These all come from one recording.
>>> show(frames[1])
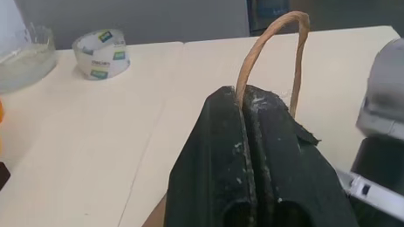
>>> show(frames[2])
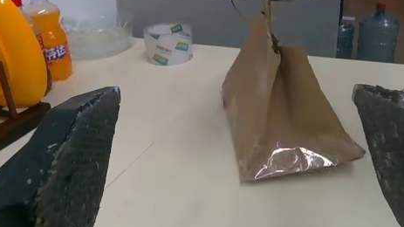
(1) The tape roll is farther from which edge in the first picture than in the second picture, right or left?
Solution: Right
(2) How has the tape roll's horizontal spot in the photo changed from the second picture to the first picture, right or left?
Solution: Left
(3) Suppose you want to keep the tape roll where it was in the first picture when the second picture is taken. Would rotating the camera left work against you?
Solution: Yes
